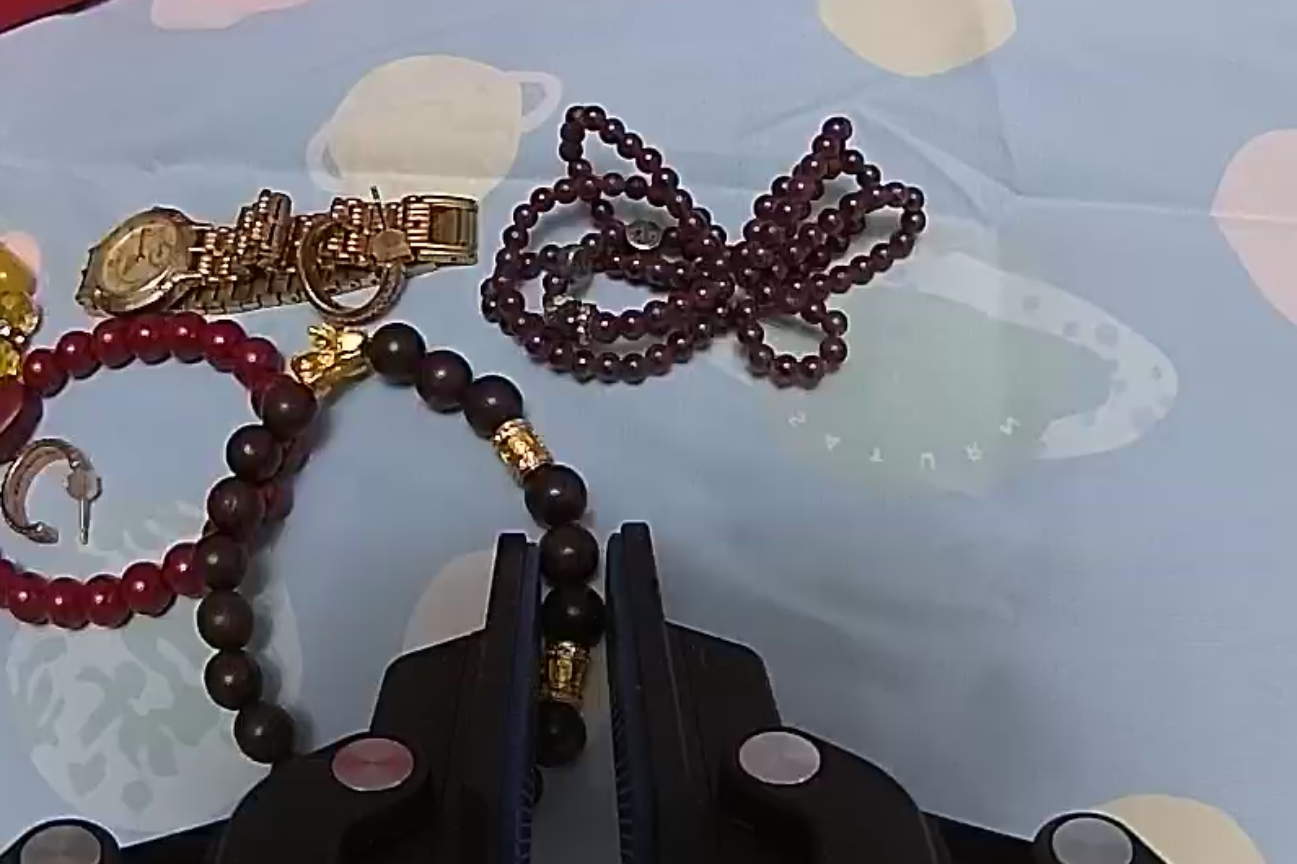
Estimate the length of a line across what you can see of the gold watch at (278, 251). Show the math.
Physical size ~ 1.9 cm
Endpoints: (277, 305), (280, 192)
Size in pixels = sqrt((280 - 277)**2 + (305 - 192)**2) = 113 px
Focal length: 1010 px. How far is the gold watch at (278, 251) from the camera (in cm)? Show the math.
Depth = focal length * physical size / size in pixels = 1010 * 1.9 / 113 = 17.0 cm
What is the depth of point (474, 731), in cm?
8.6
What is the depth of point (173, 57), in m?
0.197
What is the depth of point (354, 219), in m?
0.159
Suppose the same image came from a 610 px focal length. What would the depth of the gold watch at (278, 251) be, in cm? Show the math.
Depth = focal length * physical size / size in pixels = 610 * 1.9 / 113 = 10.3 cm
